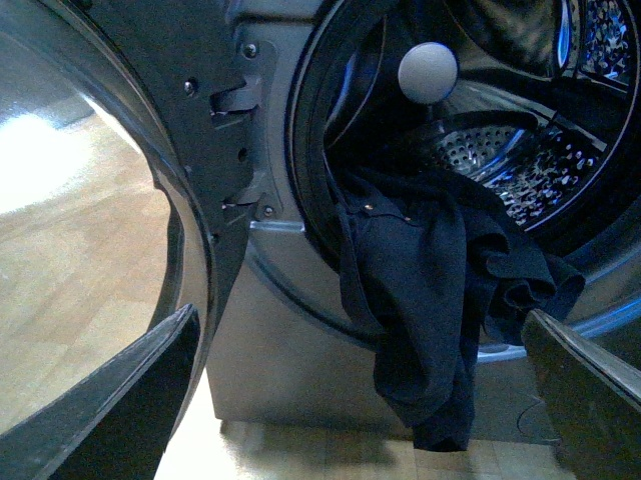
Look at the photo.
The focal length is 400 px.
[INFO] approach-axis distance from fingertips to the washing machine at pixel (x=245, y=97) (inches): 10.1
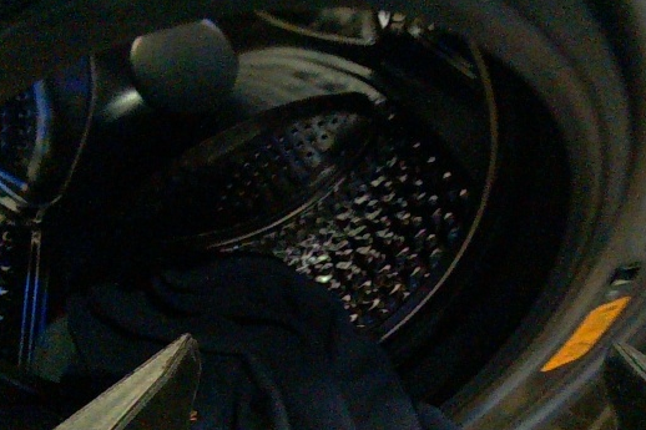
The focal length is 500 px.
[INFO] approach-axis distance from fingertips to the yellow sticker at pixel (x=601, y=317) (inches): 7.8
